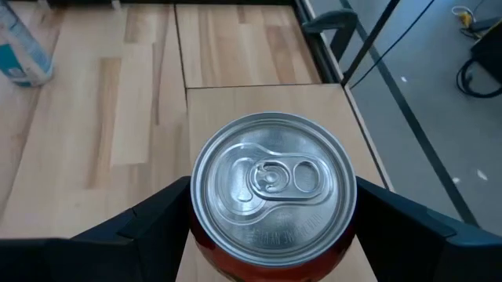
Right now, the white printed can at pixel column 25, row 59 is 34.9 cm from the gripper tips.
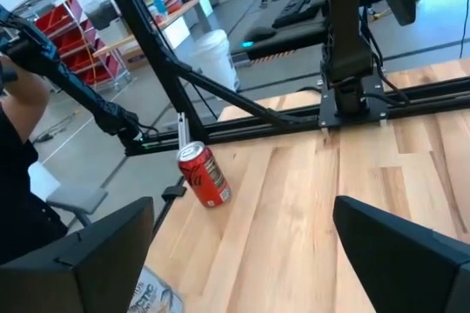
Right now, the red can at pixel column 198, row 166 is 37.6 cm from the gripper tips.
